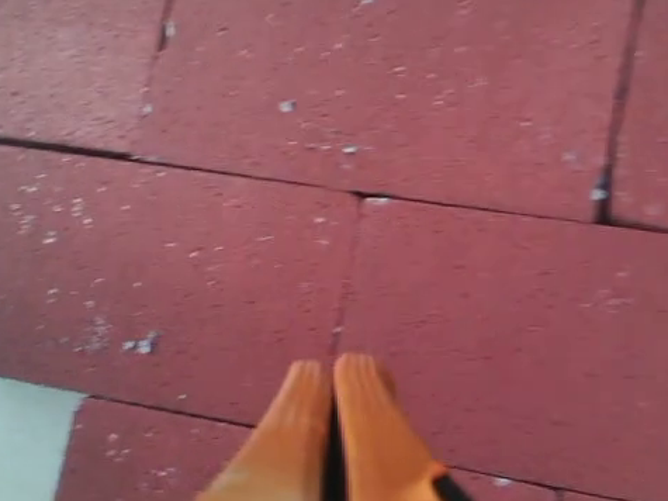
Of the spot at column 618, row 185 and the spot at column 10, row 494, is the latter farther from the camera?
A. No
B. Yes
B
How far away does the spot at column 495, row 137 sit from the point where this was shot?
A. 34 cm
B. 63 cm
A
How far away does the spot at column 124, row 424 sit from the point where this was shot?
A. 23 cm
B. 15 cm
C. 35 cm
D. 54 cm
C
Estimate the real-world distance between the spot at column 10, row 494 and the spot at column 564, row 261.
A. 33 cm
B. 15 cm
A
